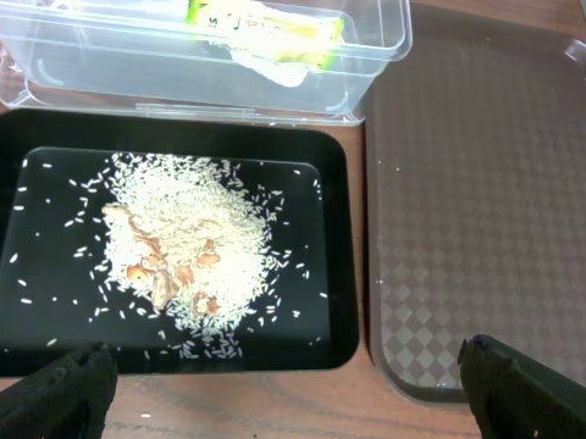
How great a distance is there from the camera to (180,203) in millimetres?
321

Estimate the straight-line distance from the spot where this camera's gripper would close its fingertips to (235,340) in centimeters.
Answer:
21.3

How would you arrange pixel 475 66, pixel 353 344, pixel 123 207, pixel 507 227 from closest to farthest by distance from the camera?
pixel 353 344
pixel 123 207
pixel 507 227
pixel 475 66

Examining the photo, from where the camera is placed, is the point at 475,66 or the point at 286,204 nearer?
the point at 286,204

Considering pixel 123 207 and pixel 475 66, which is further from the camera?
pixel 475 66

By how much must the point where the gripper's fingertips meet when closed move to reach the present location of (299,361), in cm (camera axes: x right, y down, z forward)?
(0.8, 7.4, 20.6)

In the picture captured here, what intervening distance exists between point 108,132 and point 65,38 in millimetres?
72

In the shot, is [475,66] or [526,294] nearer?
[526,294]

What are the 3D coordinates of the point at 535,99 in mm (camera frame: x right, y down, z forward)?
(269, -134, 444)

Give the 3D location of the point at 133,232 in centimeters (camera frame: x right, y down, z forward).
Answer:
(-12.4, 1.0, 30.5)

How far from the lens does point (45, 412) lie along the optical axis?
7.2cm

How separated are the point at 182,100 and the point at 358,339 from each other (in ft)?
0.823

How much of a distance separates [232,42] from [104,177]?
14.9 centimetres

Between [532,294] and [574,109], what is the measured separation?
0.235m

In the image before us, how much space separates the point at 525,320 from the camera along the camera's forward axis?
13.78 inches

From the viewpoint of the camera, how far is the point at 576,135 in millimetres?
437

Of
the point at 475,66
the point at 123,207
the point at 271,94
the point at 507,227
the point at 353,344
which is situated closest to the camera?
the point at 353,344

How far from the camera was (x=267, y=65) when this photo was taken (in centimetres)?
30.6

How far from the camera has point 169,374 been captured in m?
0.262

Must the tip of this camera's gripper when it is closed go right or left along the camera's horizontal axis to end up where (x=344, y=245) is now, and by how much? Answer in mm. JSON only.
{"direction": "right", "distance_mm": 44}

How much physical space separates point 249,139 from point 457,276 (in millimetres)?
216

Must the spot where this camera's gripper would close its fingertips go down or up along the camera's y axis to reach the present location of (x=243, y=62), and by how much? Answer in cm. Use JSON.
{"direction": "up", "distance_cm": 15.4}

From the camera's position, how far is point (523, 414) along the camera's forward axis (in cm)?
6.9

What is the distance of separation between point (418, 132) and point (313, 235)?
0.520 feet

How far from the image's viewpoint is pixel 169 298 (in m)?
0.295

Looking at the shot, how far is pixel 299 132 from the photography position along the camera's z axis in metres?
0.327

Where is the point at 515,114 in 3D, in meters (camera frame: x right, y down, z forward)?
(0.240, -0.114, 0.431)
